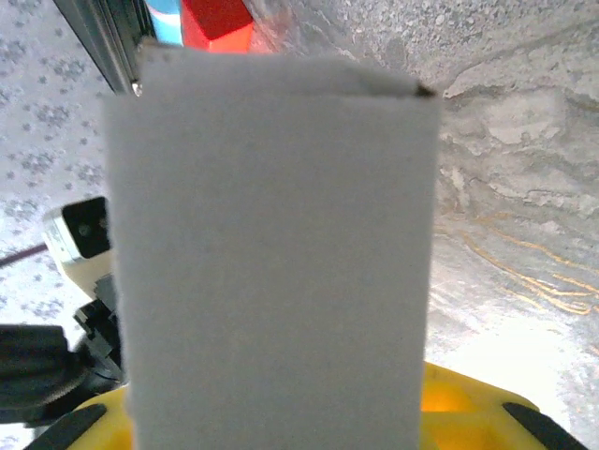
From the camera's point of view, is the point at column 32, row 17 more than 0.3 m away?

Yes.

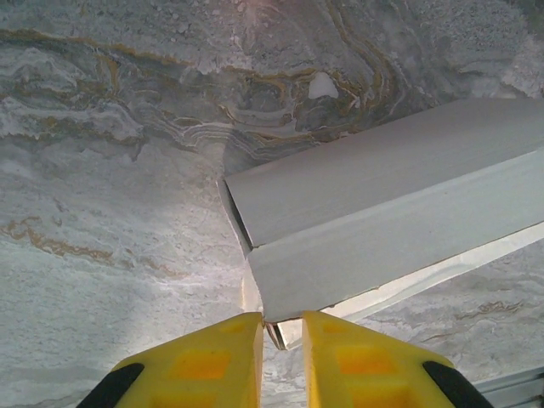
From the camera's point of view, is the point at column 484, row 342 more than 0.6 m away?

No.

